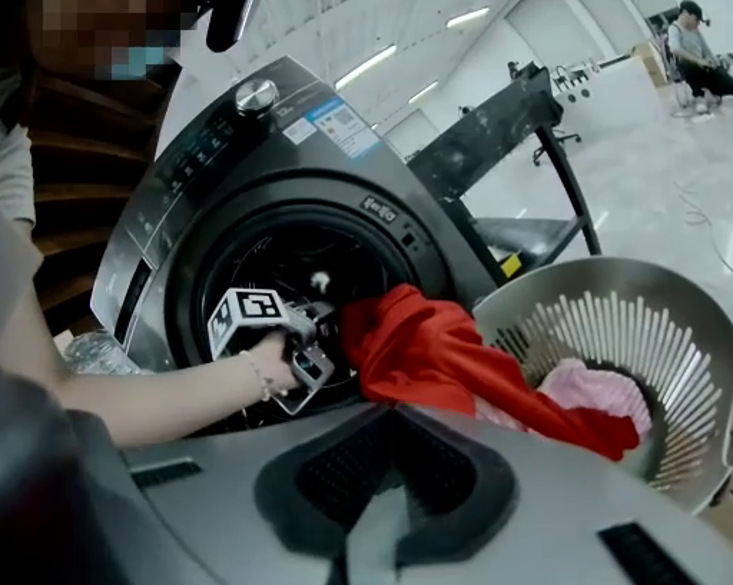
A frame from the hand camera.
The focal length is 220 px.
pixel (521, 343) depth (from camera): 12.9in
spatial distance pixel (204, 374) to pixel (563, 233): 38.1in
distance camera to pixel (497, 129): 16.4in
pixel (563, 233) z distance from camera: 22.0in
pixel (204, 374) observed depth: 7.6in
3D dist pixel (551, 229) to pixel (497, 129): 17.7in
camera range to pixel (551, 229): 24.3in
